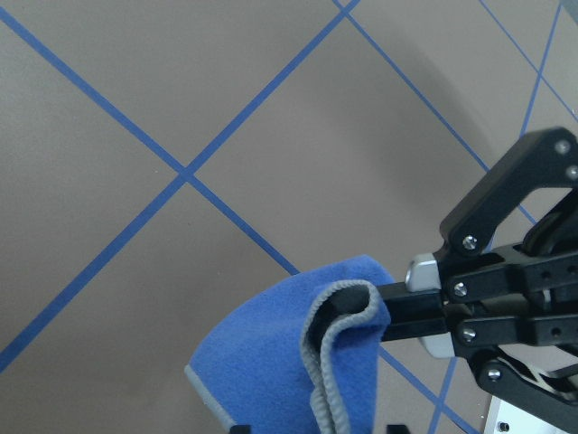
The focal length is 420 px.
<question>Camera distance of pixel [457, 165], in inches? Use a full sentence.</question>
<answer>From the viewpoint of this photo, pixel [457, 165] is 26.3 in away.</answer>
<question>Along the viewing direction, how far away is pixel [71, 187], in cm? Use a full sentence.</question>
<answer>In this image, the depth of pixel [71, 187] is roughly 36.3 cm.</answer>
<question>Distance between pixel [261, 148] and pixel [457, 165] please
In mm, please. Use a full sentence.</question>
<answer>Measured point to point, pixel [261, 148] and pixel [457, 165] are 353 mm apart.</answer>
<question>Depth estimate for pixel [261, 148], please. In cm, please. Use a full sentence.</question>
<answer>The camera sees pixel [261, 148] at a depth of 47.9 cm.</answer>
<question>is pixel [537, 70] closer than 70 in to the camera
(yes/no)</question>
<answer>Yes.</answer>
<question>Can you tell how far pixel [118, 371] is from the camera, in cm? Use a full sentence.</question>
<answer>The distance between the lens and pixel [118, 371] is 33.9 cm.</answer>
